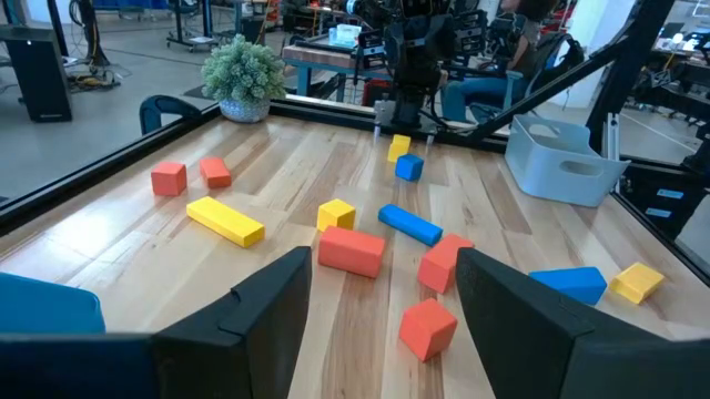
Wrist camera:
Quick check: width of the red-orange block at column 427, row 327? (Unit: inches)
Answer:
1.6
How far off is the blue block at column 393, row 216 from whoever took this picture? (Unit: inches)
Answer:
17.0
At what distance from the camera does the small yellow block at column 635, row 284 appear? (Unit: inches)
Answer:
14.7
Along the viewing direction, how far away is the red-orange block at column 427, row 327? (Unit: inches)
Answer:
10.5
